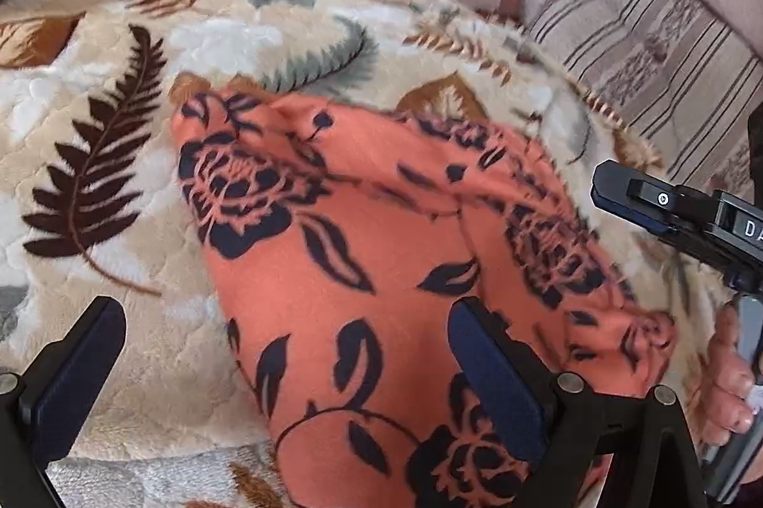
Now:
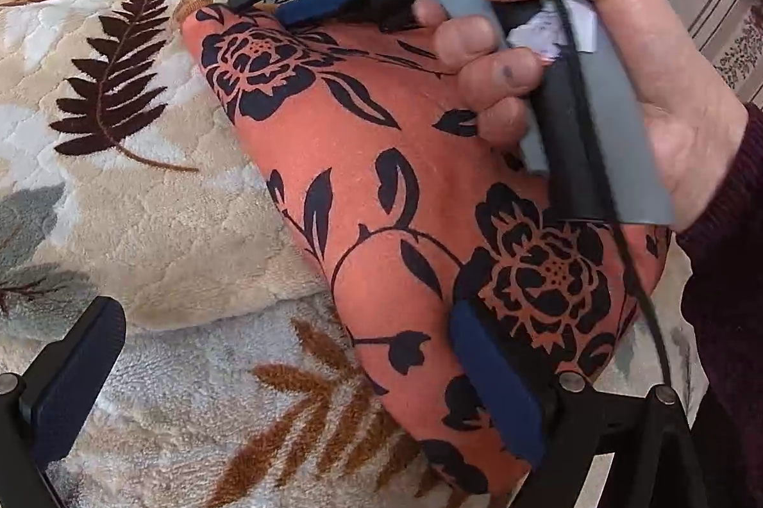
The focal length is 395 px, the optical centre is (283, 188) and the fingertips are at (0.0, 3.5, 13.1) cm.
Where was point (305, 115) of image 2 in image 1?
[274, 264]
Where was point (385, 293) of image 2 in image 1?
[327, 470]
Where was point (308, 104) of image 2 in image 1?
[279, 252]
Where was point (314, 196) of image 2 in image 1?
[269, 358]
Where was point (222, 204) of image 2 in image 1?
[180, 335]
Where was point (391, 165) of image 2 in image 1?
[355, 338]
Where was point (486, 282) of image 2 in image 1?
[442, 459]
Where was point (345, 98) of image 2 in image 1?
[319, 252]
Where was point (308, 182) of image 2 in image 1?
[265, 342]
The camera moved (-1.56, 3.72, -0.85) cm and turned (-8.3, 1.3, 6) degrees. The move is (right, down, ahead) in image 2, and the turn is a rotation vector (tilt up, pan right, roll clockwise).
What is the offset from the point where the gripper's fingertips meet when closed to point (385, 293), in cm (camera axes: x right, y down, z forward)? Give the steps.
In image 1: (327, 470)
Lens distortion: too large to triangulate
Estimated depth ≈ 11.5 cm
Right of the camera ≈ 3.1 cm
Down from the camera ≈ 3.2 cm
Offset = (right, down, depth) - fingertips = (3.1, 3.2, 11.5) - (0.0, 3.5, 13.1) = (3.1, -0.3, -1.6) cm
Between the fingers? maybe
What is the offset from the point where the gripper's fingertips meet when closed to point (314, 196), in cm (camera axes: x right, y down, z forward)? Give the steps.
In image 1: (269, 358)
Lens distortion: too large to triangulate
Estimated depth ≈ 13.7 cm
Right of the camera = (x - centre x) · depth / focal length = (314 - 283) · 13.7 / 395 = 1.1 cm
Down from the camera = (y - centre y) · depth / focal length = (196 - 188) · 13.7 / 395 = 0.3 cm
Offset = (right, down, depth) - fingertips = (1.1, 0.3, 13.7) - (0.0, 3.5, 13.1) = (1.1, -3.2, 0.6) cm
Between the fingers? no
